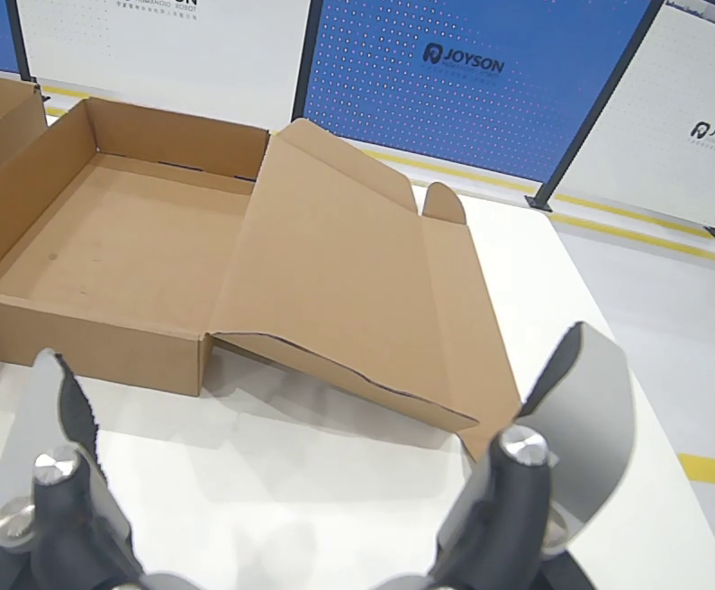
Which is further into the scene, the spot at <615, 461> or the spot at <371, 13>?
The spot at <371, 13>

Distance of the spot at <388, 239> from the lens? No need to be exact.
470mm

The spot at <680, 572> nearer to the lens than the spot at <240, 110>?
Yes

The spot at <145, 440> closer than the spot at <542, 333>?
Yes

